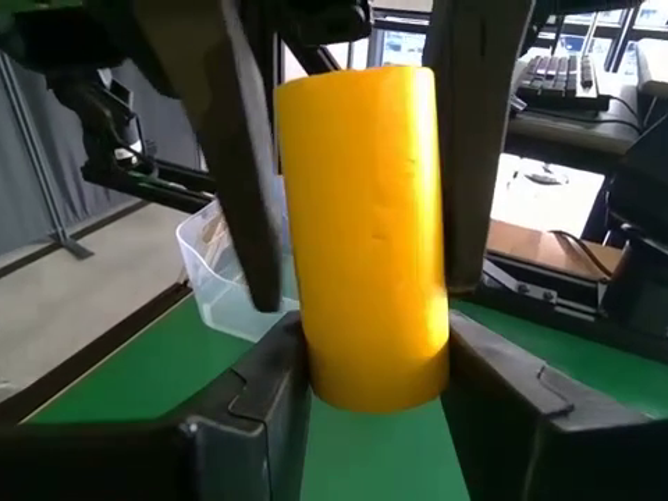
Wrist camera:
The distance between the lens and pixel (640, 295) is 13.5 inches.
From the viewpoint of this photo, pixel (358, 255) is 3.0 inches away.
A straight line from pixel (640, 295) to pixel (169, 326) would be 14.5 inches long.
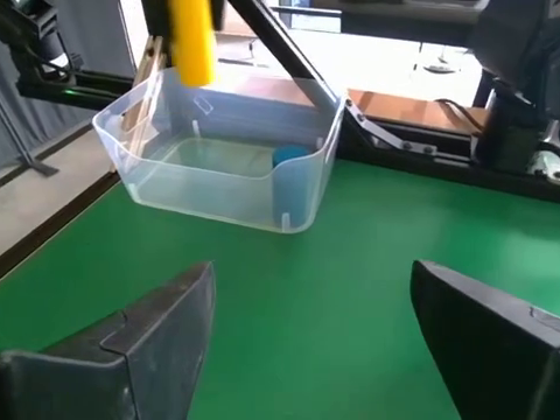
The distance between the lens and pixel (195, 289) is 3.5 inches.
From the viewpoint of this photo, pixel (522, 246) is 12.0 inches away.
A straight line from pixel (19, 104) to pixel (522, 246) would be 86.2 inches long.
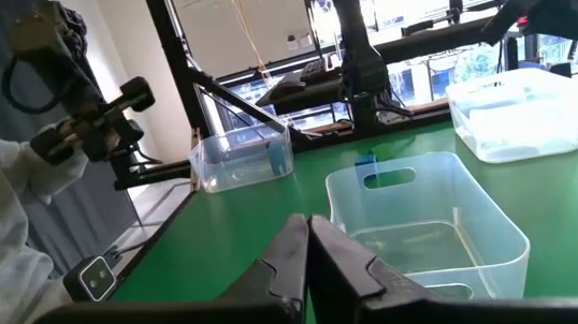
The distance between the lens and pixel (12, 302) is 14.6 inches.
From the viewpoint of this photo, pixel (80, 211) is 90.0 inches away.
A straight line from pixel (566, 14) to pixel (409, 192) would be 9.7 inches long.
